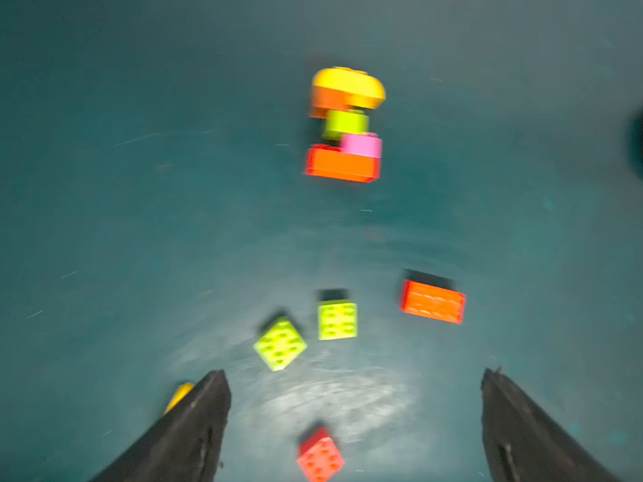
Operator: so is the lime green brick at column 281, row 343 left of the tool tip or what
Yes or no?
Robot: yes
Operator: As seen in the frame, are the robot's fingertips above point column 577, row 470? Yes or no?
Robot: Yes.
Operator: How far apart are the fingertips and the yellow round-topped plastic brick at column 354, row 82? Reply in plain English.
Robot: The gap is 271 mm.
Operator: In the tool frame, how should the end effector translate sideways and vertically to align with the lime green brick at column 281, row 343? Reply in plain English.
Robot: Move 71 mm left and 140 mm down.
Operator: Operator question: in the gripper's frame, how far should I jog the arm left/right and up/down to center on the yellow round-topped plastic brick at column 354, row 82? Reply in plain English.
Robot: Go 3 mm left and 63 mm up.
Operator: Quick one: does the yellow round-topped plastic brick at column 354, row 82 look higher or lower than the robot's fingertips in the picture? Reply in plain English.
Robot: In the picture, the yellow round-topped plastic brick at column 354, row 82 appears higher than the robot's fingertips.
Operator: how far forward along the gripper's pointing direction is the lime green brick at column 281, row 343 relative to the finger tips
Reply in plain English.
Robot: 145 mm more.
